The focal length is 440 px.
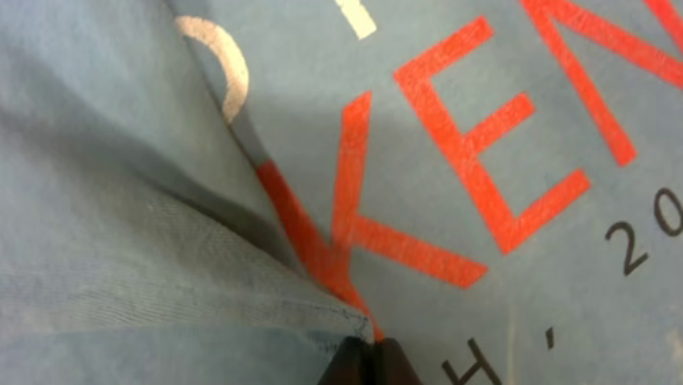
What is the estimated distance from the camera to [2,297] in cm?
10.0

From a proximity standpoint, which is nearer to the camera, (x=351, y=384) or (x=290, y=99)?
(x=351, y=384)

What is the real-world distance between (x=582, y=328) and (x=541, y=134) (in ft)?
0.177

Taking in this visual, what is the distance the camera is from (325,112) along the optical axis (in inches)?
4.47

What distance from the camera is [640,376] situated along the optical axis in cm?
11.4

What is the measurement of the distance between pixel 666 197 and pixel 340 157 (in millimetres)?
93

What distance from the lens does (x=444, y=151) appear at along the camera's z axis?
115mm

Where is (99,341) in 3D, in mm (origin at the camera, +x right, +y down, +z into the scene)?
(-56, 35, 105)

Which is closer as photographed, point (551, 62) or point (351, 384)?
point (351, 384)

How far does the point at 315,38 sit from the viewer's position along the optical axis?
4.51 inches

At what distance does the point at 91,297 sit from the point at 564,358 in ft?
0.390

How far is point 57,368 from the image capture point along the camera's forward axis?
0.341 ft

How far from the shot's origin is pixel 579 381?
11.2 cm

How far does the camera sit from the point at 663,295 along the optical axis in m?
0.116

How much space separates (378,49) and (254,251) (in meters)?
0.061

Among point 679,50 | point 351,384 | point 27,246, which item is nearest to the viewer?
point 351,384

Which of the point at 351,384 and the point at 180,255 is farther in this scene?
the point at 180,255

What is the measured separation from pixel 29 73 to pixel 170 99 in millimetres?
32

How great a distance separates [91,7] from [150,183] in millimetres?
43

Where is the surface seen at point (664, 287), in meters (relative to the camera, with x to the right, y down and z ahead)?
(0.091, 0.026, 0.116)

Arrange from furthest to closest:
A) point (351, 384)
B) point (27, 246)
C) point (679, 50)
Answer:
1. point (679, 50)
2. point (27, 246)
3. point (351, 384)

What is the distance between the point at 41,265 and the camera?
0.100 m

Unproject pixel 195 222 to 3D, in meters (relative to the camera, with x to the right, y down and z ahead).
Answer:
(-0.034, 0.007, 0.103)
